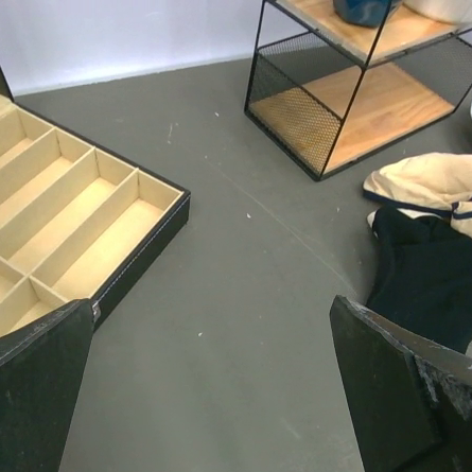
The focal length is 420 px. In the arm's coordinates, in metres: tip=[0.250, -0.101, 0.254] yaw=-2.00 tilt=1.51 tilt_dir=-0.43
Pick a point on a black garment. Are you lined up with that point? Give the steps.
Black garment: pixel (438, 285)
Going straight down, the gripper lands at: (187, 449)
Error right in the image ≈ 0.248 m
Error up in the image ≈ 0.153 m
Image right, in the arm's axes = (cos(yaw), sin(yaw)) = (cos(-2.00), sin(-2.00)) = (-0.416, -0.909)
Image up, in the arm's axes = (-sin(yaw), cos(yaw)) = (0.909, -0.416)
Move = error right × image right + error up × image up = 0.248 × (-0.416, -0.909) + 0.153 × (0.909, -0.416) = (0.036, -0.289) m
Target = tip + move = (0.250, -0.101) + (0.036, -0.289) = (0.286, -0.390) m
Length of the move = √(0.036² + (-0.289)²) = 0.291 m
Lined up (within 0.02 m)? 0.291 ≥ 0.02, so no
